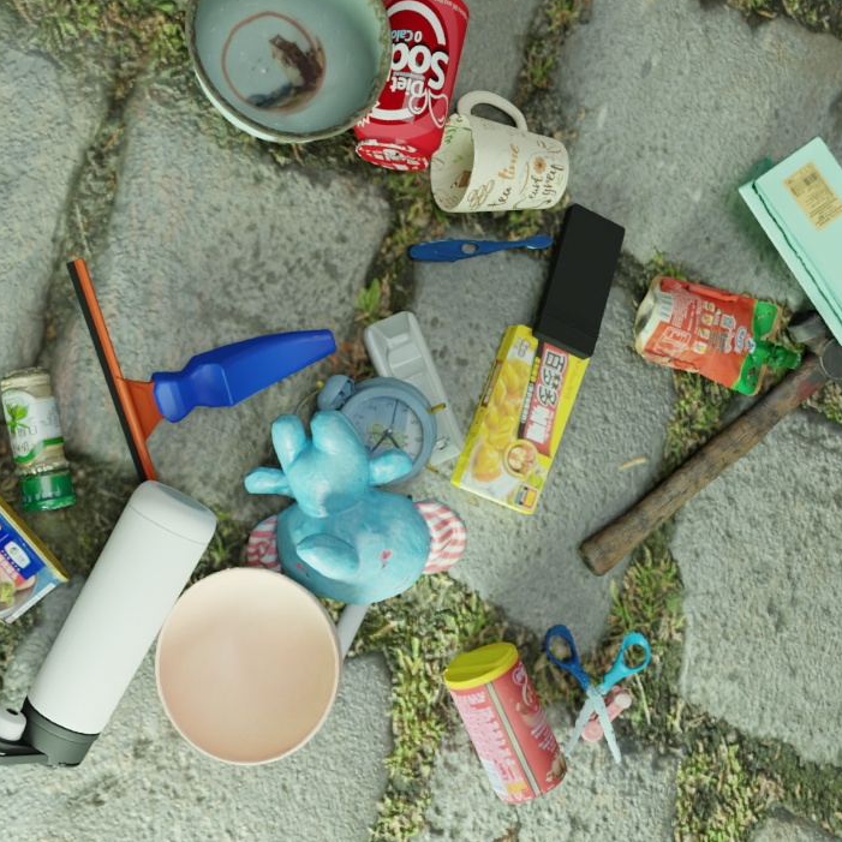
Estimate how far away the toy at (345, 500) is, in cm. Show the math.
Opposite edges: (274, 420), (409, 588)
True size ≈ 16.7 cm
Size in pixels = √((409 - 274)² + (588 - 420)²) = 216 px
Focal length ≈ 1100 px
Depth = focal length · true size / size in pixels = 1100 · 16.7 / 216 = 85.0 cm
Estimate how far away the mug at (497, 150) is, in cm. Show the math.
Opposite edges: (429, 163), (569, 163)
True size ≈ 12.0 cm
Size in pixels = 569 - 429 = 140 px
Depth = focal length · true size / size in pixels = 1100 · 12.0 / 140 = 94.3 cm
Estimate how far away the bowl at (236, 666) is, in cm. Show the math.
Opposite edges: (245, 567), (245, 766)
True size ≈ 15.7 cm
Size in pixels = 766 - 567 = 199 px
Depth = focal length · true size / size in pixels = 1100 · 15.7 / 199 = 86.8 cm
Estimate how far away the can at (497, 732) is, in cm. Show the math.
Opposite edges: (474, 649), (540, 796)
True size ≈ 13.8 cm
Size in pixels = √((540 - 474)² + (796 - 649)²) = 161 px
Depth = focal length · true size / size in pixels = 1100 · 13.8 / 161 = 94.3 cm
